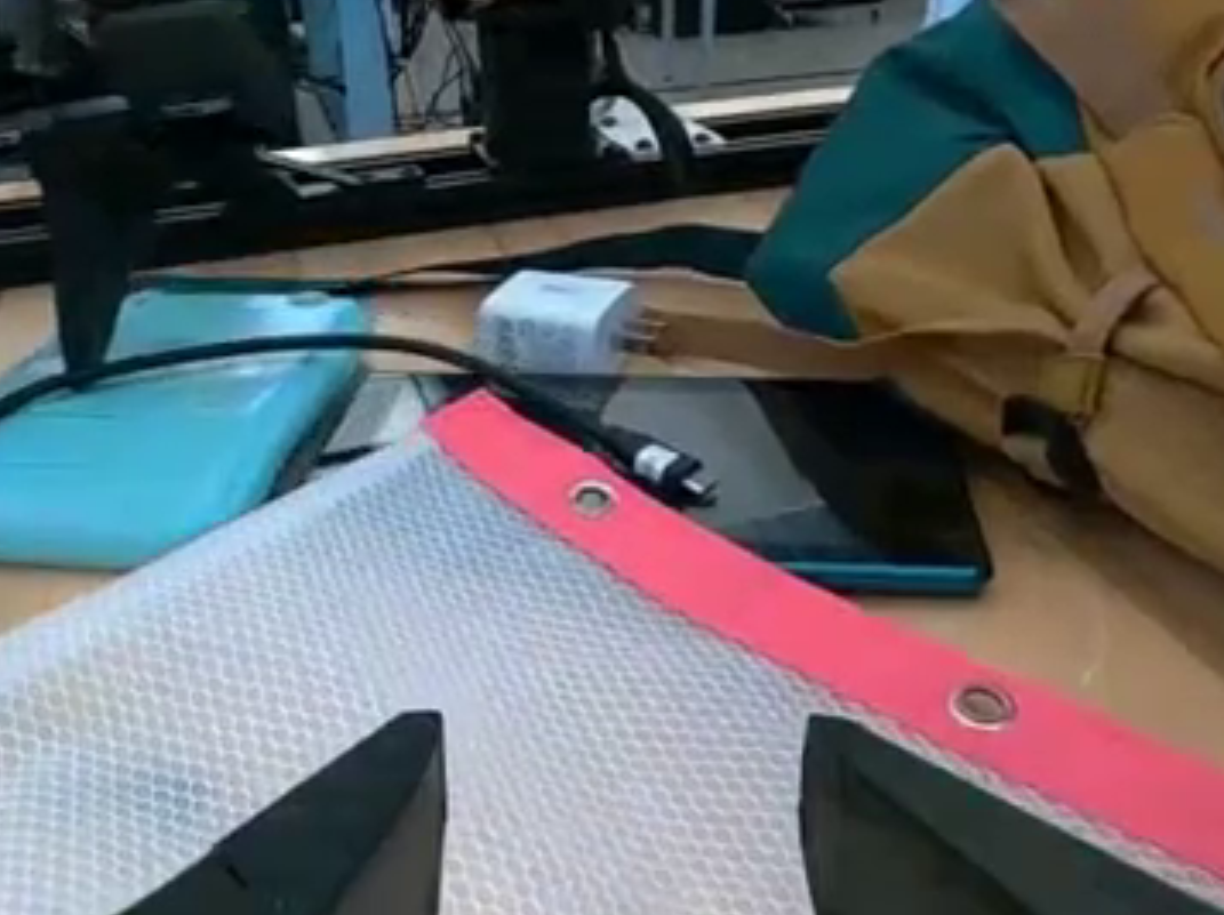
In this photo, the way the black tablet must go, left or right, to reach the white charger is left.
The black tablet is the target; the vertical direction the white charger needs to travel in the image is down.
